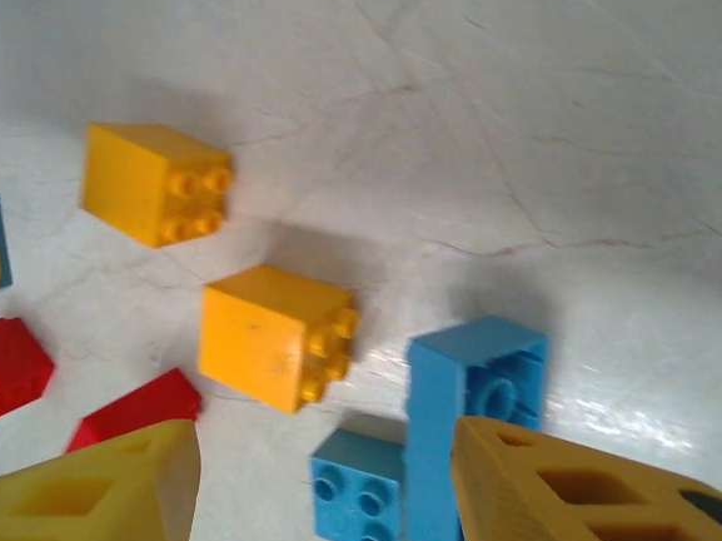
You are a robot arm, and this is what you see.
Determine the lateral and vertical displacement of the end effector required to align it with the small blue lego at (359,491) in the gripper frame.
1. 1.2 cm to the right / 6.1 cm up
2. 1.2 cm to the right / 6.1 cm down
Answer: 2
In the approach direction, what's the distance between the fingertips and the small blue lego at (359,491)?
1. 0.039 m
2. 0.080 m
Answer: 1
